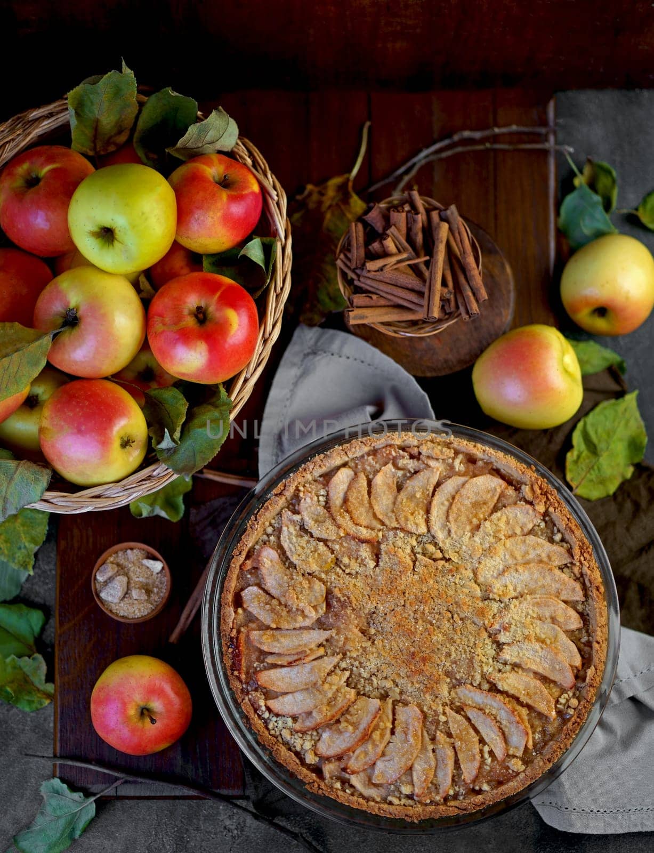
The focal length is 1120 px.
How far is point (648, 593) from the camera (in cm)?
79.7
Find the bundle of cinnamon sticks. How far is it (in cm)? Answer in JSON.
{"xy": [411, 264], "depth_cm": 75.7}
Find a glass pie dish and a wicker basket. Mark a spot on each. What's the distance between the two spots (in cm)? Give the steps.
Glass pie dish: at (236, 710), depth: about 72.7 cm
Wicker basket: at (406, 325), depth: about 77.4 cm
Gap across the image: about 27.9 cm
Depth gap = 77.4 - 72.7 = 4.7 cm
Straight-line distance = sqrt(gap across the image^2 + depth gap^2) = sqrt(27.9^2 + 4.7^2) = 28.3 cm
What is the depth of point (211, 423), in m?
0.69
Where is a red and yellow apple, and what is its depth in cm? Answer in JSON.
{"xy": [529, 378], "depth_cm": 76.8}
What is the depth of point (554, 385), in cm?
77.0
